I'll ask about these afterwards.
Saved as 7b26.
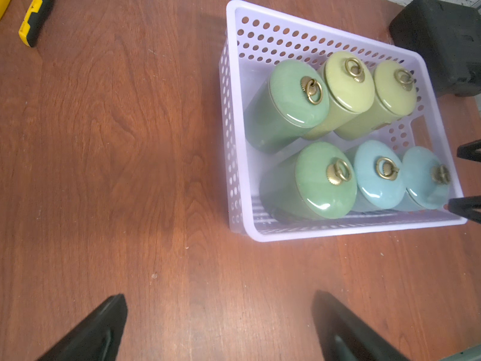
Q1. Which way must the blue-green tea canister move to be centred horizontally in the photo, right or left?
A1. left

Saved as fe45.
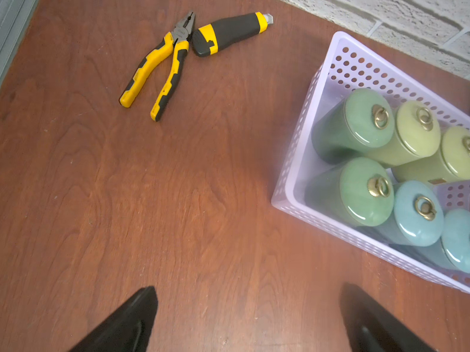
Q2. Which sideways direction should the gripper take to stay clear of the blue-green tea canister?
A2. left

